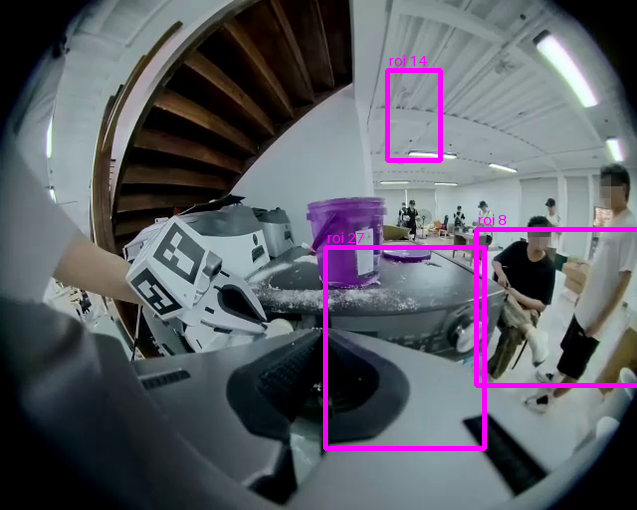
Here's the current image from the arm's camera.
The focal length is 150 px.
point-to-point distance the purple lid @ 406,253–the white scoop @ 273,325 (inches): 16.9
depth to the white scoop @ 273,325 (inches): 8.8
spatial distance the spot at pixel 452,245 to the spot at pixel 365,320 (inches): 232.8
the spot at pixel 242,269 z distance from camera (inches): 21.8
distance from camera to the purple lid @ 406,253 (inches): 17.4
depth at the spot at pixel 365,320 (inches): 8.1
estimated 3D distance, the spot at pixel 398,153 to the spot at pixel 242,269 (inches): 179.1
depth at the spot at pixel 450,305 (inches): 7.3
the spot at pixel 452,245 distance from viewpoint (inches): 163.4
